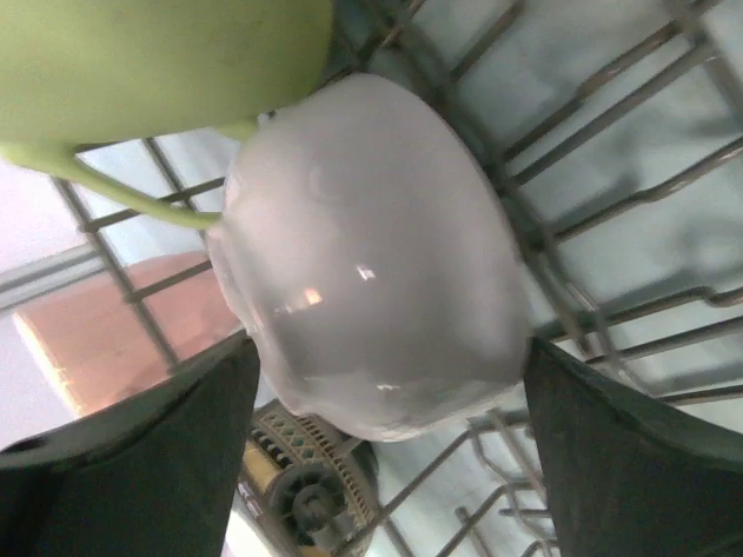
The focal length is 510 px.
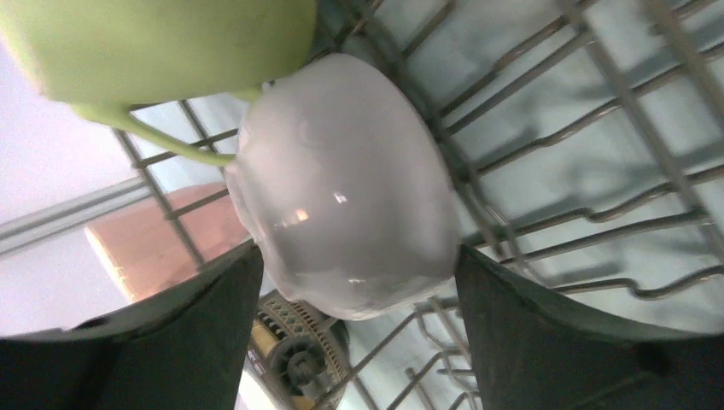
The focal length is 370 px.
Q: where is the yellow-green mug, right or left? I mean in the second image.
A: Left.
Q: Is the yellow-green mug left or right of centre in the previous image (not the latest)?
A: Left.
